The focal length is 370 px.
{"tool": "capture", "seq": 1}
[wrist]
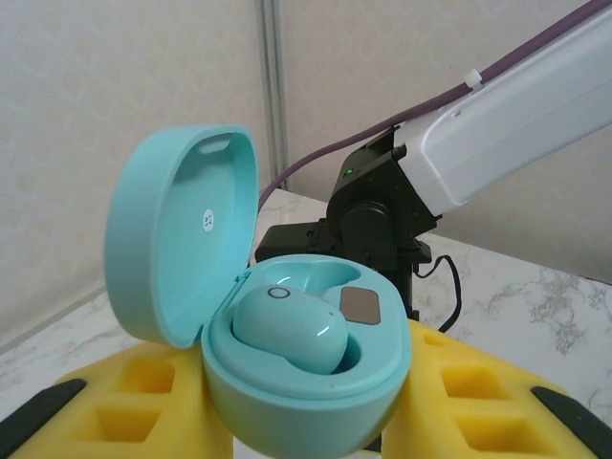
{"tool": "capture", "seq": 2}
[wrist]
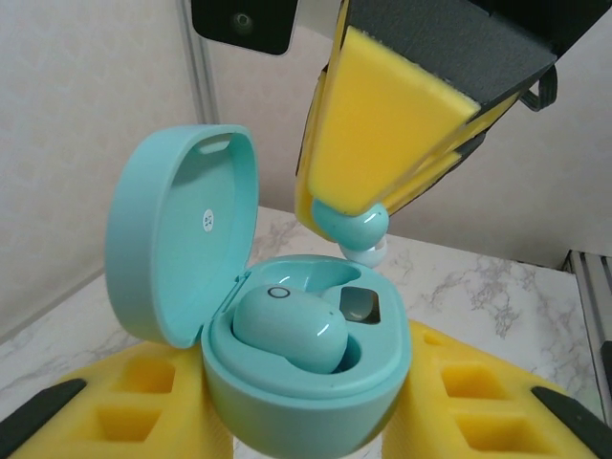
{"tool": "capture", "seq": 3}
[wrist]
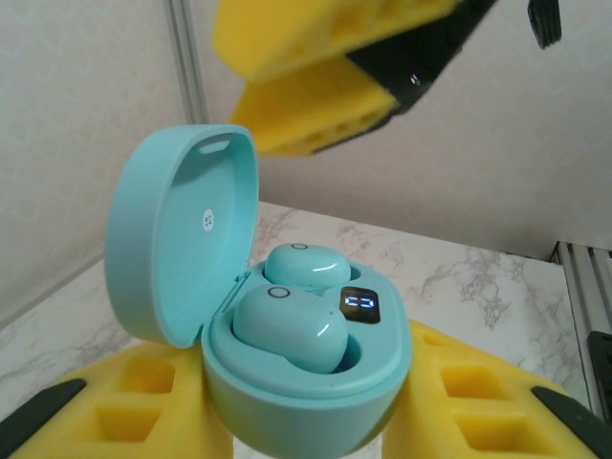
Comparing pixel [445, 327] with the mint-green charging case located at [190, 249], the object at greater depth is pixel [445, 327].
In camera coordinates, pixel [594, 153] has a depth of 55.0cm.
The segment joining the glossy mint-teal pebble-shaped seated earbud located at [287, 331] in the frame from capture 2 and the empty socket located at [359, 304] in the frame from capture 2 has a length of 2.3cm.
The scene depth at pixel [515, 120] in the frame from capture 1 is 20.7cm.
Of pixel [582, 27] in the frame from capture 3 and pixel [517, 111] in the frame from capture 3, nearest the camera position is pixel [582, 27] in the frame from capture 3.
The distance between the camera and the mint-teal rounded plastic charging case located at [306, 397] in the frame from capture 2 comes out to 5.4cm.
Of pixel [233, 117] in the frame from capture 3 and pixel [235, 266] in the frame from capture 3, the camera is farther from pixel [233, 117] in the frame from capture 3.
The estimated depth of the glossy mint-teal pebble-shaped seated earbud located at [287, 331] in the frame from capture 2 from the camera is 6.2cm.
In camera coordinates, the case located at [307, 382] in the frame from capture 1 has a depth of 5.8cm.
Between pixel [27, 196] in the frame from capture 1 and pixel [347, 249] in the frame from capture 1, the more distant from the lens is pixel [27, 196] in the frame from capture 1.
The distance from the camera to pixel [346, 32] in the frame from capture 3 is 8.9cm.
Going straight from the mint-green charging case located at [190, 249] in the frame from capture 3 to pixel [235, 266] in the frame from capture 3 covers 1.9cm.
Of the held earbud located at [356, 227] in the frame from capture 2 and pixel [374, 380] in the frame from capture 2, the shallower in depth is pixel [374, 380] in the frame from capture 2.
